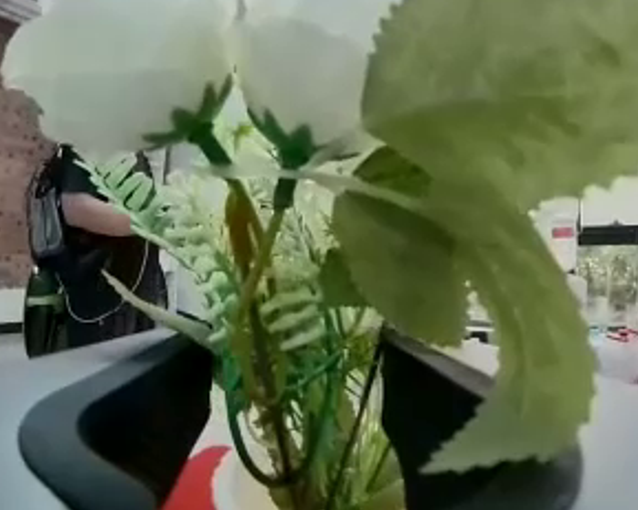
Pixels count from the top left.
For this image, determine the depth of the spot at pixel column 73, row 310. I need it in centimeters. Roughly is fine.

Roughly 101 centimeters.

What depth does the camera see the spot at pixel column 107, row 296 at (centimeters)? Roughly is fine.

Roughly 101 centimeters.

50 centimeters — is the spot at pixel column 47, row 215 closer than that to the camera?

No.

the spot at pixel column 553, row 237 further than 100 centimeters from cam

Yes.

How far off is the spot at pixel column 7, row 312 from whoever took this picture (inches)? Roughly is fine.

Roughly 84 inches.

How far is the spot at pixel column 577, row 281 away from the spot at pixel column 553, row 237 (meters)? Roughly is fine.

Roughly 0.29 meters.

